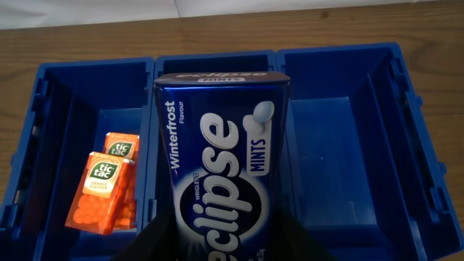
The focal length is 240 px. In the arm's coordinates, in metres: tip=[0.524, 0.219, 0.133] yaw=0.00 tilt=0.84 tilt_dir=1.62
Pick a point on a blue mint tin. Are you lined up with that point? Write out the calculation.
Blue mint tin: pixel (220, 167)
Spot straight below the gripper: (231, 205)
Error right in the picture ~ -0.001 m
Error up in the picture ~ 0.009 m
Picture right, in the arm's axes = (cos(yaw), sin(yaw)) = (cos(0.00), sin(0.00)) = (1.000, 0.000)
Picture up, in the arm's axes = (-sin(yaw), cos(yaw)) = (0.000, 1.000)
Move = error right * picture right + error up * picture up = -0.001 * (1.000, 0.000) + 0.009 * (0.000, 1.000) = (-0.001, 0.009) m
New position = tip + move = (0.524, 0.219) + (-0.001, 0.009) = (0.523, 0.228) m
Length of the move = sqrt((-0.001)**2 + 0.009**2) = 0.009 m
Lined up (within 0.02 m)? 0.009 < 0.02, so yes
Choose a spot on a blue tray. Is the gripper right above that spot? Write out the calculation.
Blue tray: pixel (279, 61)
Spot straight below the gripper: (231, 205)
Error right in the picture ~ 0.033 m
Error up in the picture ~ 0.114 m
Picture right, in the arm's axes = (cos(yaw), sin(yaw)) = (cos(0.00), sin(0.00)) = (1.000, 0.000)
Picture up, in the arm's axes = (-sin(yaw), cos(yaw)) = (0.000, 1.000)
Move = error right * picture right + error up * picture up = 0.033 * (1.000, 0.000) + 0.114 * (0.000, 1.000) = (0.033, 0.114) m
New position = tip + move = (0.524, 0.219) + (0.033, 0.114) = (0.557, 0.333) m
Length of the move = sqrt(0.033**2 + 0.114**2) = 0.119 m
Lined up (within 0.02 m)? 0.119 >= 0.02, so no
